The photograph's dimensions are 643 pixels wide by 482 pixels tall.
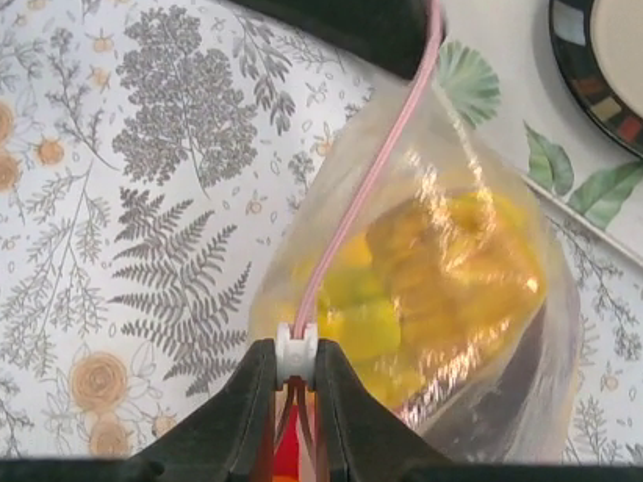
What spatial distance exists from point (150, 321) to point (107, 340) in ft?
0.107

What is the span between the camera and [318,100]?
0.450m

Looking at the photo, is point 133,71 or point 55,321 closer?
point 55,321

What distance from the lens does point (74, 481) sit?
0.106 feet

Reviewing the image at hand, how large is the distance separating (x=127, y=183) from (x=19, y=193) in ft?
0.266

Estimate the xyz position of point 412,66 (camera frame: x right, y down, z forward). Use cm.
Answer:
(2.1, -4.0, 14.4)

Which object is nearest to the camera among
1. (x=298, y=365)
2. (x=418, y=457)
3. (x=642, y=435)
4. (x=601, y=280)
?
(x=418, y=457)

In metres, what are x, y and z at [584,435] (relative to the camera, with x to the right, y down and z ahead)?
(0.164, 0.121, 0.380)

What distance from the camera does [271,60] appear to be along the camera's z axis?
0.461 metres

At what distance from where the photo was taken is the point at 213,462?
0.076 metres

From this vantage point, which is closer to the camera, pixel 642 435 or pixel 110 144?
pixel 642 435

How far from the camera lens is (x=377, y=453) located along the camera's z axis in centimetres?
8.0

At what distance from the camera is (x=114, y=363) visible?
0.406 meters

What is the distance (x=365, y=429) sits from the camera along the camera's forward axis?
88 millimetres

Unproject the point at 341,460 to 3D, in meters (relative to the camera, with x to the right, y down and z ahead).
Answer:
(0.003, 0.027, 0.075)

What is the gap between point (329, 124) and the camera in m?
0.445

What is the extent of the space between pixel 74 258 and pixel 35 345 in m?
0.065

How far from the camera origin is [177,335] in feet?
1.343

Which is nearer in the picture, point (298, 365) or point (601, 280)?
point (298, 365)

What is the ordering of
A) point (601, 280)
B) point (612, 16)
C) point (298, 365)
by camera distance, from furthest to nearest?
point (612, 16)
point (601, 280)
point (298, 365)

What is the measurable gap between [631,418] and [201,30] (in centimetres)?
40.3

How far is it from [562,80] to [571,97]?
0.56 inches

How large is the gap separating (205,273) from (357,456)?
1.156 ft
